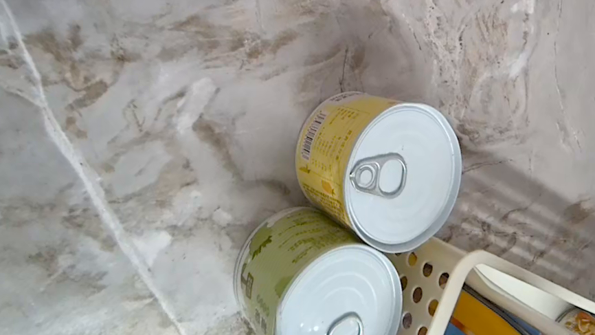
width (the yellow can near (376, 147)) ... 9.3 cm
lens-to-basket distance ... 25.9 cm
